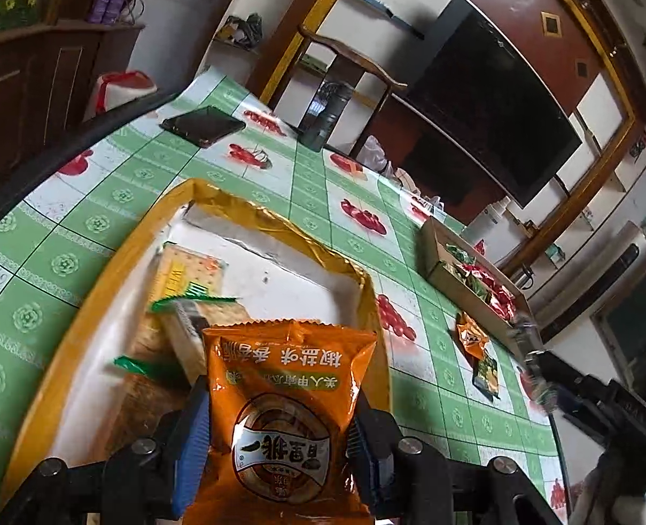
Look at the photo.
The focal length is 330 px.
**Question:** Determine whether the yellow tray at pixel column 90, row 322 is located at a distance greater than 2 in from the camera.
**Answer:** yes

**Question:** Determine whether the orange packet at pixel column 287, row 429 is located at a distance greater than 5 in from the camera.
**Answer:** no

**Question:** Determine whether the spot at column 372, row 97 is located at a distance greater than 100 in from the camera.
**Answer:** no

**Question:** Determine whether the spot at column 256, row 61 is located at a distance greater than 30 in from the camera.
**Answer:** yes

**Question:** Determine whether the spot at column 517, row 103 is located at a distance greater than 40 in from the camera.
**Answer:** yes

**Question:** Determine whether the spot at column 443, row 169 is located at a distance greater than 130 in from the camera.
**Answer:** no

